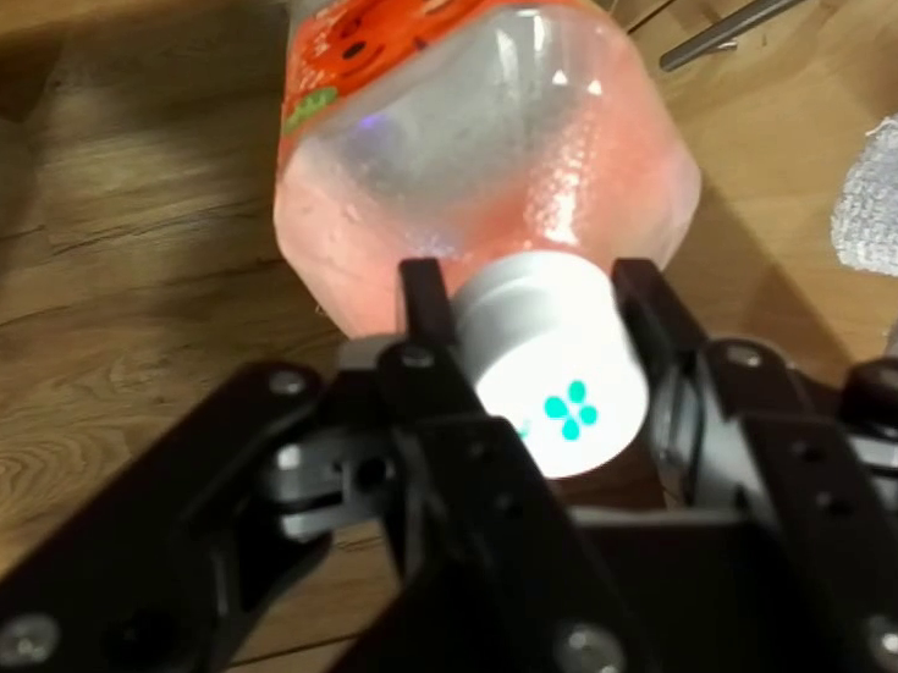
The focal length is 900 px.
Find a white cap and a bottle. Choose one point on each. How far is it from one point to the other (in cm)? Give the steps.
White cap: pixel (547, 357), depth ≈ 14.7 cm
Bottle: pixel (483, 153), depth ≈ 18.8 cm
Offset in the image plane ≈ 3.8 cm
Depth offset = 18.8 - 14.7 = 4.1 cm
Straight-line distance = √(offset in the image plane² + depth offset²) = √(3.8² + 4.1²) = 5.6 cm
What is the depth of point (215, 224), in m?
0.971
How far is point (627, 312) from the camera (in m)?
0.157
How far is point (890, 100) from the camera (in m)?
0.391
